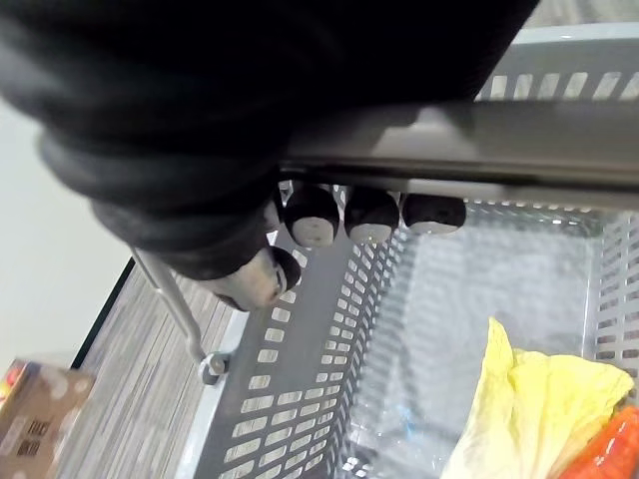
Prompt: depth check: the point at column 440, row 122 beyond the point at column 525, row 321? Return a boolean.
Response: False

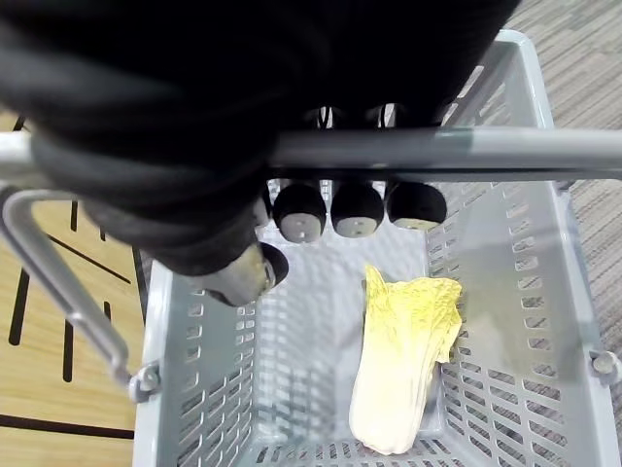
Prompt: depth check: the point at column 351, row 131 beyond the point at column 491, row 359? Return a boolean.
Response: False

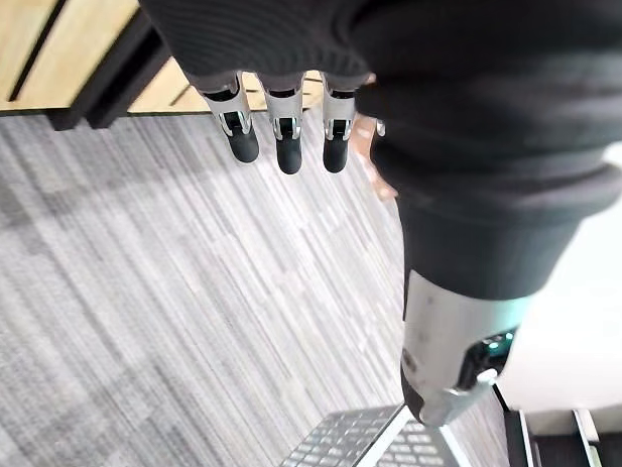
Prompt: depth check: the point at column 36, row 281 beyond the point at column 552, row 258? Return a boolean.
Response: True

